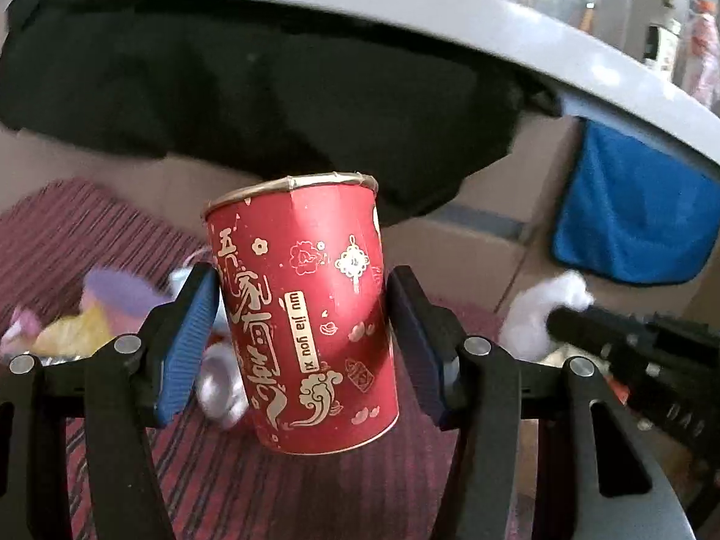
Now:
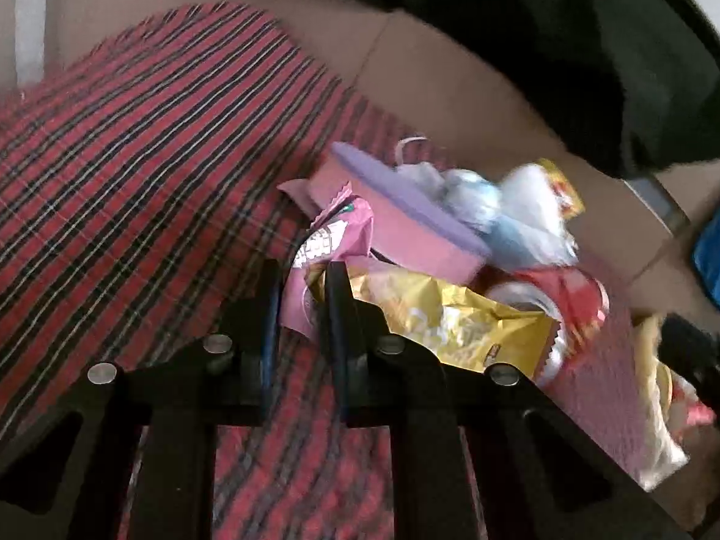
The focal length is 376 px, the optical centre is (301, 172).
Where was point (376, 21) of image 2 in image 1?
[158, 167]
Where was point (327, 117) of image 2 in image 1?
[131, 247]
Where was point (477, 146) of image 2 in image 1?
hidden
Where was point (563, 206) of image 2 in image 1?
hidden
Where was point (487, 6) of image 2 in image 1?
[212, 131]
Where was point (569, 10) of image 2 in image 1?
[263, 108]
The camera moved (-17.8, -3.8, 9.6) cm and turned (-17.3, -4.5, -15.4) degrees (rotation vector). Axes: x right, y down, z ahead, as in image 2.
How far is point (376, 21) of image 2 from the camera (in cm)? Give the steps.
Match in image 1: (158, 167)
Lens distortion: too large to triangulate
Depth: about 31.0 cm
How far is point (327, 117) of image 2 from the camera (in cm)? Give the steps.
Match in image 1: (131, 247)
Lens distortion: too large to triangulate
Depth: about 29.8 cm
